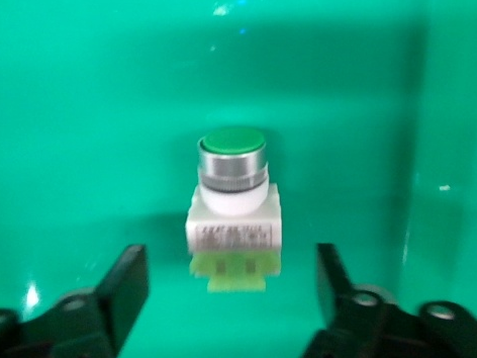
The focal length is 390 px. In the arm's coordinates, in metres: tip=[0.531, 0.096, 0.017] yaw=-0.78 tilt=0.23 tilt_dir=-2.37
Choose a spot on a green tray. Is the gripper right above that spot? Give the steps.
Green tray: at (358, 21)
Going straight down, the gripper lands at: (232, 277)
Error right in the picture ≈ 0.050 m
Error up in the picture ≈ 0.102 m
Picture right, in the arm's axes = (cos(yaw), sin(yaw)) = (cos(-0.78), sin(-0.78)) = (0.711, -0.703)
Picture up, in the arm's axes = (-sin(yaw), cos(yaw)) = (0.703, 0.711)
Move = error right × picture right + error up × picture up = 0.050 × (0.711, -0.703) + 0.102 × (0.703, 0.711) = (0.107, 0.037) m
New position = tip + move = (0.531, 0.096) + (0.107, 0.037) = (0.638, 0.133) m
Distance to move = √(0.107² + 0.037²) = 0.113 m
Lined up (within 0.02 m)? 0.113 ≥ 0.02, so no
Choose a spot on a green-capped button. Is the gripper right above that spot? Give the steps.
Green-capped button: at (229, 141)
Going straight down, the gripper lands at: (232, 277)
Error right in the picture ≈ 0.000 m
Error up in the picture ≈ 0.058 m
Picture right, in the arm's axes = (cos(yaw), sin(yaw)) = (cos(-0.78), sin(-0.78)) = (0.711, -0.703)
Picture up, in the arm's axes = (-sin(yaw), cos(yaw)) = (0.703, 0.711)
Move = error right × picture right + error up × picture up = 0.000 × (0.711, -0.703) + 0.058 × (0.703, 0.711) = (0.041, 0.041) m
New position = tip + move = (0.531, 0.096) + (0.041, 0.041) = (0.572, 0.137) m
Distance to move = √(0.041² + 0.041²) = 0.058 m
Lined up (within 0.02 m)? 0.058 ≥ 0.02, so no
